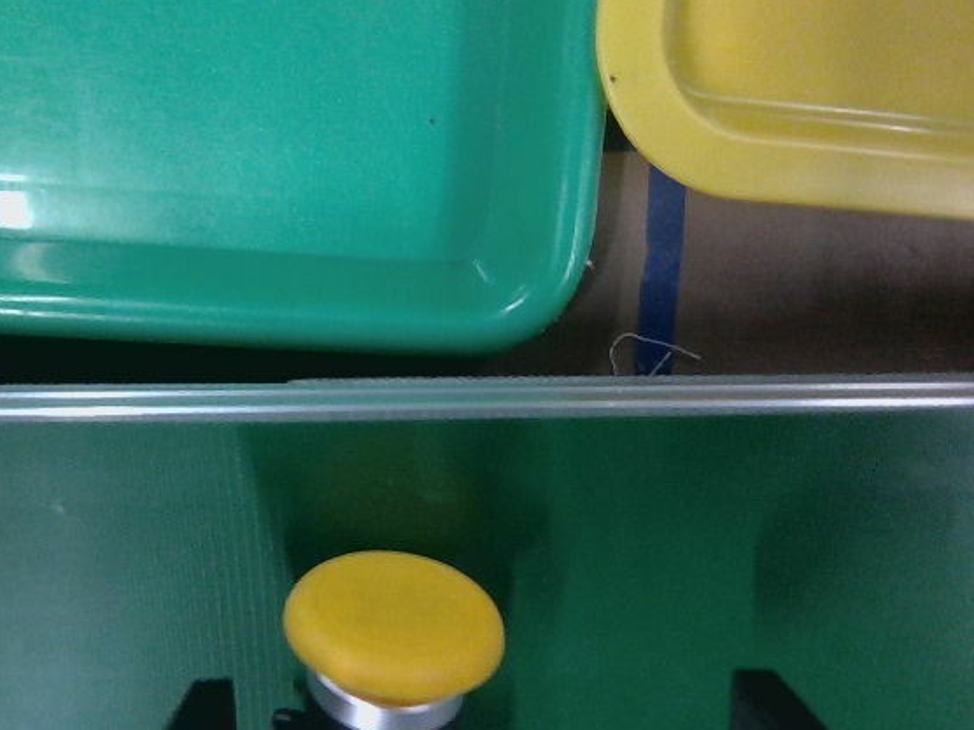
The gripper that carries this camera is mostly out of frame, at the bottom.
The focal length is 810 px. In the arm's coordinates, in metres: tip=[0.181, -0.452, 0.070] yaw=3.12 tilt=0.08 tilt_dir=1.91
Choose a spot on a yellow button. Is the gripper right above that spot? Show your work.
Yellow button: pixel (391, 625)
Spot straight below the gripper: (475, 680)
Gap right in the image ≈ -0.016 m
Gap up in the image ≈ 0.025 m
Image right, in the arm's axes = (cos(yaw), sin(yaw)) = (cos(3.12), sin(3.12)) = (-1.000, 0.022)
Image up, in the arm's axes = (-sin(yaw), cos(yaw)) = (-0.022, -1.000)
Move = gap right * image right + gap up * image up = -0.016 * (-1.000, 0.022) + 0.025 * (-0.022, -1.000) = (0.015, -0.025) m
Target = tip + move = (0.181, -0.452) + (0.015, -0.025) = (0.196, -0.477) m
Distance to move = sqrt(0.015^2 + (-0.025)^2) = 0.029 m
Lined up (within 0.02 m)? 0.029 >= 0.02, so no
